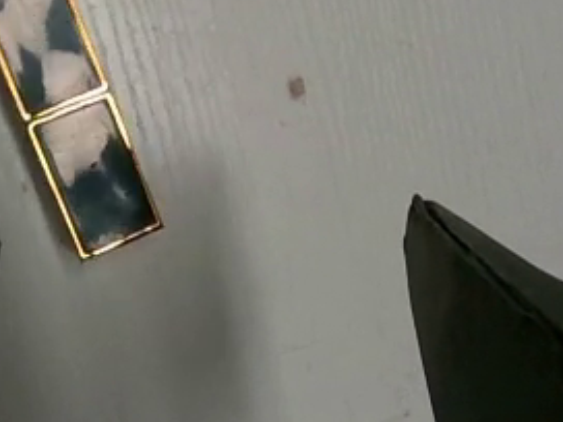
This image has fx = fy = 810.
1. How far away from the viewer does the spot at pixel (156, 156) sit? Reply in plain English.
From where the picture was taken, the spot at pixel (156, 156) is about 22.3 centimeters away.
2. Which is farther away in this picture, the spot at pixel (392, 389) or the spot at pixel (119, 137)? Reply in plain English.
Comparing the spot at pixel (119, 137) and the spot at pixel (392, 389), the more distant object is the spot at pixel (392, 389).
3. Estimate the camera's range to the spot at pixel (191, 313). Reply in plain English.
The camera is separated from the spot at pixel (191, 313) by 23.1 centimeters.
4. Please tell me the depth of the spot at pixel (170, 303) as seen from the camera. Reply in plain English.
The estimated depth of the spot at pixel (170, 303) from the camera is 22.9 centimeters.
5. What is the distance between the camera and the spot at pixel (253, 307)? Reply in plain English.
The spot at pixel (253, 307) sits 23.7 centimeters from the camera.
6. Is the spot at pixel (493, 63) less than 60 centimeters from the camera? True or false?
true
